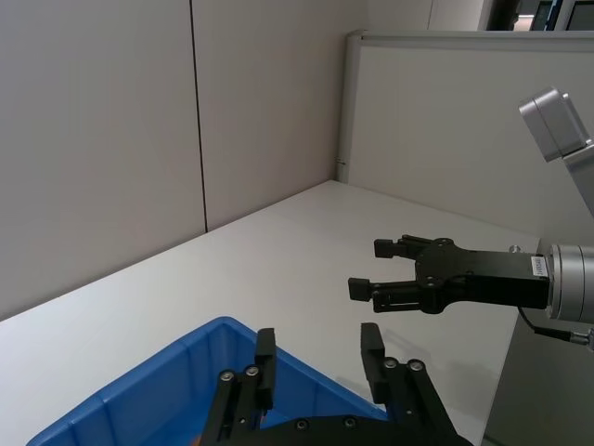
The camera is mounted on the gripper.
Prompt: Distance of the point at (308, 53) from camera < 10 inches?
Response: No.

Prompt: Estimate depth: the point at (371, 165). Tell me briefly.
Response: 35.0 inches, roughly.

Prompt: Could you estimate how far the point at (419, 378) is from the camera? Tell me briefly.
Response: Close to 5.7 inches.

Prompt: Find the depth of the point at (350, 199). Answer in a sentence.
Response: It's about 33.7 inches away.

